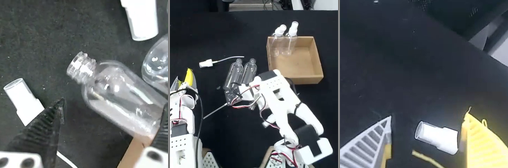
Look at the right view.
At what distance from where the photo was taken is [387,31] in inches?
13.14

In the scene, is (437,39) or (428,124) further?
(437,39)

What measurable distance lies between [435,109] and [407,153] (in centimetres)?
6.9

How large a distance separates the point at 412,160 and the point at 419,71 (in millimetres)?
121

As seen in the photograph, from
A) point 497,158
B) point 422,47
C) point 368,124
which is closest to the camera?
point 497,158

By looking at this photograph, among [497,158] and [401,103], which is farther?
[401,103]

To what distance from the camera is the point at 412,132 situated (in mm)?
246

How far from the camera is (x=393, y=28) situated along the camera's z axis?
0.344m

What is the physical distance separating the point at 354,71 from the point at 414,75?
2.88 inches

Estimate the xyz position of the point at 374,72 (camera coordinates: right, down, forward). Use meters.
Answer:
(-0.053, -0.012, 0.274)

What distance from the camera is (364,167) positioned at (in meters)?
0.095

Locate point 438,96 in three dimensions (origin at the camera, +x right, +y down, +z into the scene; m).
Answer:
(0.017, 0.014, 0.298)

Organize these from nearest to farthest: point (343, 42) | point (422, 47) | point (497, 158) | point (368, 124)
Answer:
point (497, 158) < point (368, 124) < point (343, 42) < point (422, 47)

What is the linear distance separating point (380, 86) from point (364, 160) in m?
0.170

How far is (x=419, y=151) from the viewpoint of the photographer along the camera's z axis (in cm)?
23.5

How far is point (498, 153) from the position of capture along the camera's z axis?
0.103 metres

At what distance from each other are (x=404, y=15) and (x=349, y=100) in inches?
7.51

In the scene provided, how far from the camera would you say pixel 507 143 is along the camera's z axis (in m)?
0.303

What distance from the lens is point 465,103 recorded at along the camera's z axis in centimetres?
31.3

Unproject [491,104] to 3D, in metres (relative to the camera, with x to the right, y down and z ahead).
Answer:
(0.091, 0.028, 0.339)

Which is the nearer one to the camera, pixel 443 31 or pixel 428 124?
pixel 428 124

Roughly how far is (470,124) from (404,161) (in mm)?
113

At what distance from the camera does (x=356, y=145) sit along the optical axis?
105mm
